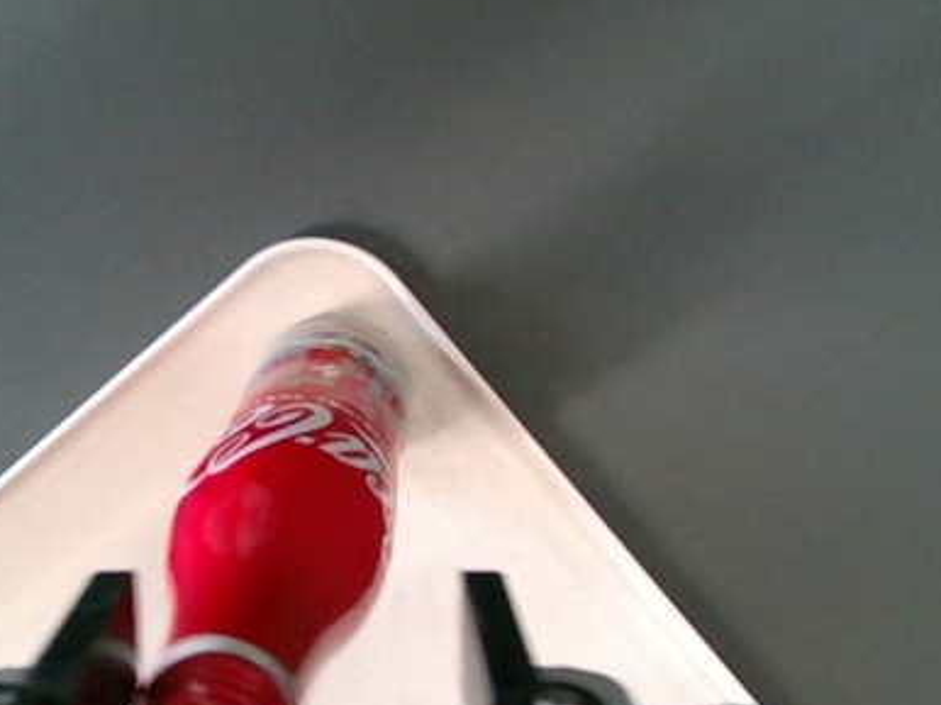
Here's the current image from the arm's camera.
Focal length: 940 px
- how far forward must the claw go to be level with the tray seen at [530, 540]
(A) 15.4 cm
(B) 25.4 cm
- (A) 15.4 cm
- lateral delta fingertips to the tray seen at [530, 540]
(A) right: 7.1 cm
(B) left: 7.1 cm
- (A) right: 7.1 cm
